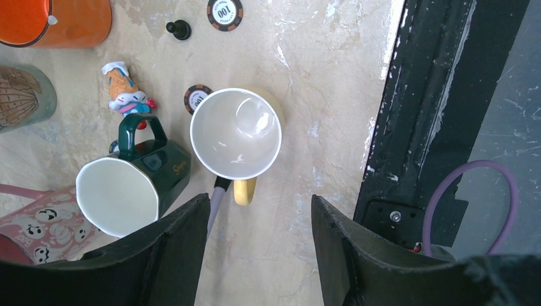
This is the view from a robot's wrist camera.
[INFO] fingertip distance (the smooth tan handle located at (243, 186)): 112 mm.
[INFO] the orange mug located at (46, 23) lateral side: Left.
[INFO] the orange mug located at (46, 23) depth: 240 mm.
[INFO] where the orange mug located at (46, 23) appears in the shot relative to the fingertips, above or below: Above.
